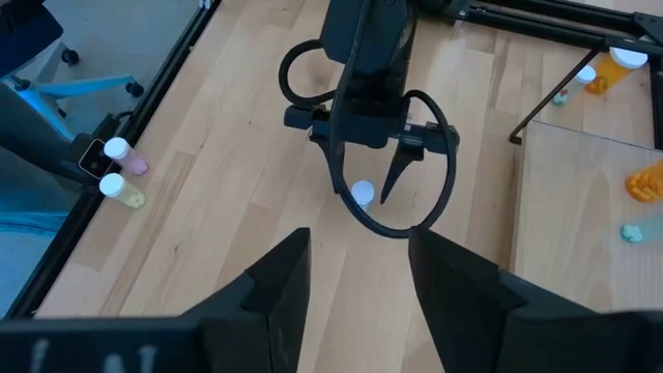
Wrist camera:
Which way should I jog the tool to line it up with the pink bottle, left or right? Should be left.
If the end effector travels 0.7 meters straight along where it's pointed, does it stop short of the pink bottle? no
